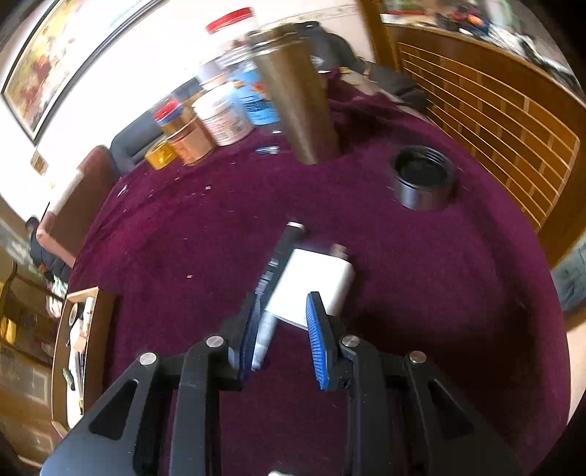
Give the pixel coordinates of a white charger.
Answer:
(311, 284)

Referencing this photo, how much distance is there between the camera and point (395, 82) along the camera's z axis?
71.2 centimetres

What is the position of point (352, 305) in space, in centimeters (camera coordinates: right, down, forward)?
(5.4, 4.9, 16.0)

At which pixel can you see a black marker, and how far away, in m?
(280, 253), 0.195 m

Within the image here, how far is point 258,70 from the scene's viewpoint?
0.595 ft

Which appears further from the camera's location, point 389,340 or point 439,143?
point 439,143

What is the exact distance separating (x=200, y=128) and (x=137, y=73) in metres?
1.43

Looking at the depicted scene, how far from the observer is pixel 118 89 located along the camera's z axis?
41.17 inches

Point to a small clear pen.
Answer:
(264, 339)

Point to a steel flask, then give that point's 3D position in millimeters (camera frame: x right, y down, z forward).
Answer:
[297, 106], at (17, -141, 209)

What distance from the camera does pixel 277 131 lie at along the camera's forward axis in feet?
1.11

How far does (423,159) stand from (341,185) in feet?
0.30

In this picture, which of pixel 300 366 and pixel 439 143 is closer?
pixel 300 366

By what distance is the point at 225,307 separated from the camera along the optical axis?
0.662 feet

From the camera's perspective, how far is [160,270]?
0.884 ft

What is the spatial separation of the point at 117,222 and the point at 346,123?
0.52 metres

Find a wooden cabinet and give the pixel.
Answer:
(487, 92)

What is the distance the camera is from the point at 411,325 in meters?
0.13

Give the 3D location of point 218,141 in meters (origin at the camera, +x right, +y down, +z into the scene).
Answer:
(-0.117, -0.186, 0.386)

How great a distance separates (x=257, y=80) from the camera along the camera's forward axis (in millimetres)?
265

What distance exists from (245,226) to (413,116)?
0.853 feet
